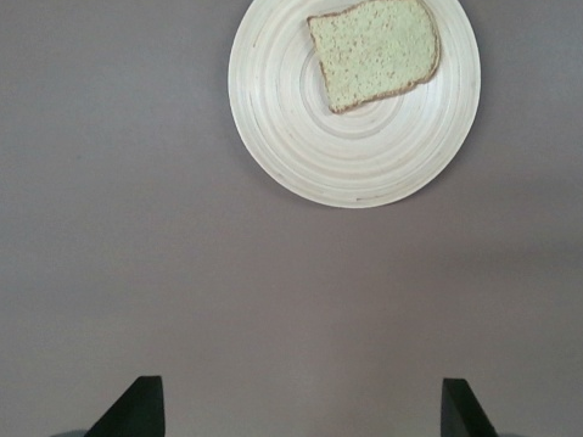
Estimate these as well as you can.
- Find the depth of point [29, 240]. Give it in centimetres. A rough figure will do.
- 71 centimetres
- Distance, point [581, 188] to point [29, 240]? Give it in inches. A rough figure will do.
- 30 inches
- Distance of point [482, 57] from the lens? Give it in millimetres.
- 575 millimetres
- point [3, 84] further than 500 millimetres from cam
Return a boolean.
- true
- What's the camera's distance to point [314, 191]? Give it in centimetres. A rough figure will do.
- 61 centimetres
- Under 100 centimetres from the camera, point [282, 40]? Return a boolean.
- true
